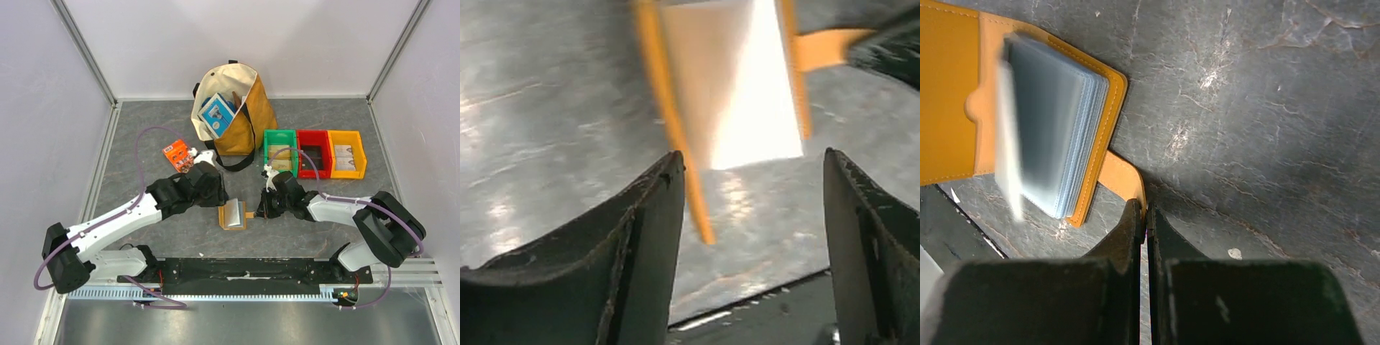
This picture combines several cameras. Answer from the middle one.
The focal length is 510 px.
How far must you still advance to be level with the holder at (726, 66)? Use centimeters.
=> 9.7 centimeters
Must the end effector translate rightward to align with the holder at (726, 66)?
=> no
